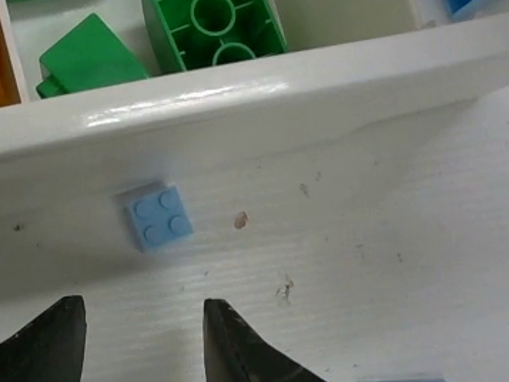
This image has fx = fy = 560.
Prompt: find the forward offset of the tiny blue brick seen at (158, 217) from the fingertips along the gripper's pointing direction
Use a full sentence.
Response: Projected onto the approach axis, the distance from the fingertips to the tiny blue brick seen at (158, 217) comes to 3.3 cm.

